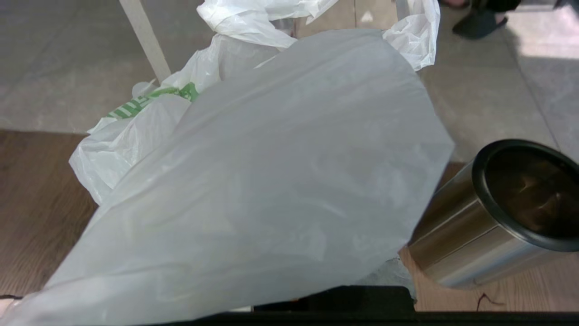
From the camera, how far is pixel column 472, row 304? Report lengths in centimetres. 68.7
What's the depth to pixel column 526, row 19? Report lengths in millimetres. 1283
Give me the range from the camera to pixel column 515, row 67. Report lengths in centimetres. 110.3
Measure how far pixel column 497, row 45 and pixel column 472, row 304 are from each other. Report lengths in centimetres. 103.8
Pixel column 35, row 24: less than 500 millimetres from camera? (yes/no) No
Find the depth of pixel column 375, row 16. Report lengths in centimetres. 125.6
